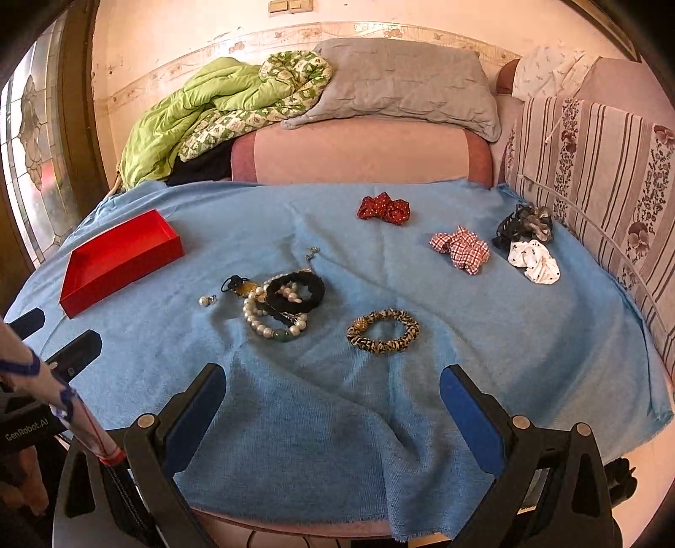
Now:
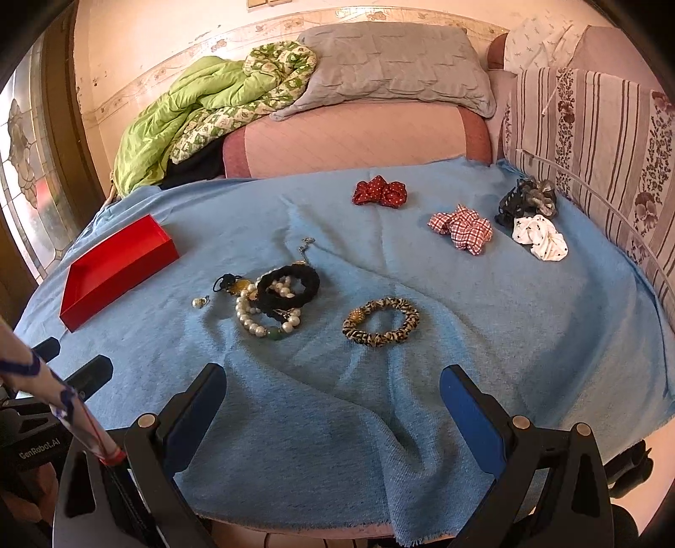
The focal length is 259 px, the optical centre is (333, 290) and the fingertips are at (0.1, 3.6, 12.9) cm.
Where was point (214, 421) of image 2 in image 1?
[215, 419]
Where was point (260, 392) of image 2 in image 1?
[267, 389]
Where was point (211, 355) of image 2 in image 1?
[218, 352]
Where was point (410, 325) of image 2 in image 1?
[411, 336]
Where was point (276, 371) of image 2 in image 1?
[283, 370]
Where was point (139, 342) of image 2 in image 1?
[143, 336]
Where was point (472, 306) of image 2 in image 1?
[467, 322]
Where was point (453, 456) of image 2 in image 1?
[446, 456]
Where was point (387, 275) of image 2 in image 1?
[388, 288]
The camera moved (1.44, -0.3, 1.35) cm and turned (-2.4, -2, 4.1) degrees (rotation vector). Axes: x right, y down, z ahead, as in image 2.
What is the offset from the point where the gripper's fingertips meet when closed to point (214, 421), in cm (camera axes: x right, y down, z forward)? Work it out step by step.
In image 1: (215, 419)
Lens distortion: too large to triangulate
Depth by eye ≈ 16.1 cm
Right of the camera ≈ -8.9 cm
Down from the camera ≈ 9.7 cm
Offset = (right, down, depth) - fingertips = (-8.9, 9.7, 16.1) - (0.1, 3.6, 12.9) = (-9.0, 6.1, 3.2) cm
Is that point where the fingertips would close? no
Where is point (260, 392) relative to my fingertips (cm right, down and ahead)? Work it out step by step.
In image 1: (267, 389)
Lens distortion: too large to triangulate
Depth by eye ≈ 17.3 cm
Right of the camera ≈ -5.3 cm
Down from the camera ≈ 7.4 cm
Offset = (right, down, depth) - fingertips = (-5.3, 7.4, 17.3) - (0.1, 3.6, 12.9) = (-5.4, 3.8, 4.4) cm
Is that point where the fingertips would close? no
